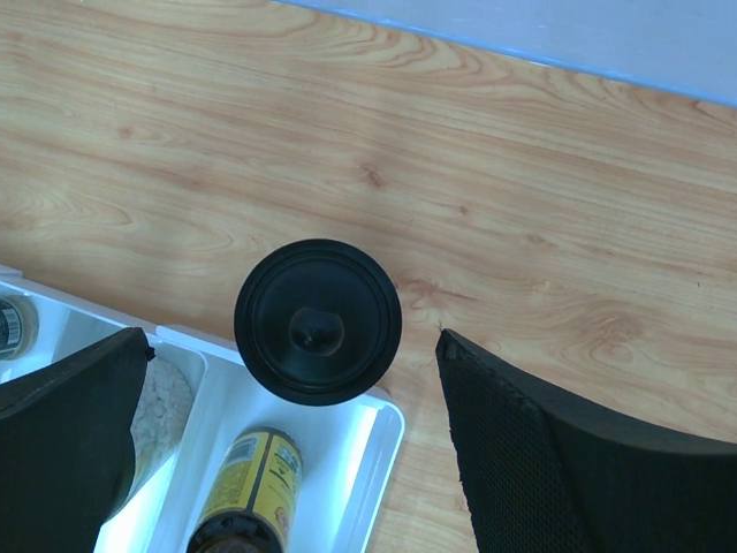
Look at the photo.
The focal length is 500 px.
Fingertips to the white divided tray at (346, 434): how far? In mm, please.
About 158 millimeters.
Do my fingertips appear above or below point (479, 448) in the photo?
Above.
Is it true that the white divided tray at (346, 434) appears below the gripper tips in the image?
Yes.
